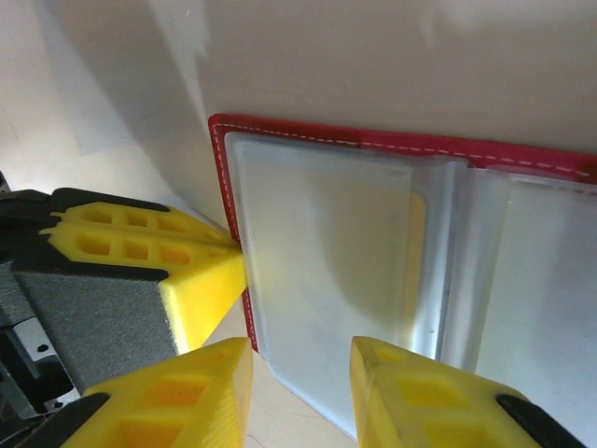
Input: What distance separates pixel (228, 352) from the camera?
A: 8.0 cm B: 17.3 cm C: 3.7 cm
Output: A
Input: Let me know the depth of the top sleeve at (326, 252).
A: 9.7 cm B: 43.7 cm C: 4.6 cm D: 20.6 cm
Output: A
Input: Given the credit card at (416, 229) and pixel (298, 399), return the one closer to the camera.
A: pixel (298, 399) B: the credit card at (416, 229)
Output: B
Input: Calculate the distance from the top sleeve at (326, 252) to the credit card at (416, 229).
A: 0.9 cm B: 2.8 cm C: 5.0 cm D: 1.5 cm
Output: B
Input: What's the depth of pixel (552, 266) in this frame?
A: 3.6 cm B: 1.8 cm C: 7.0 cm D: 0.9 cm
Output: C
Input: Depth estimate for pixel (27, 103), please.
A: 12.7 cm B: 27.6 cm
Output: B
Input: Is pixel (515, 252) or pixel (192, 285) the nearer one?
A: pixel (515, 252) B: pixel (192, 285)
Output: A
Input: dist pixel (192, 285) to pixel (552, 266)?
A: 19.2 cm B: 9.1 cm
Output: B
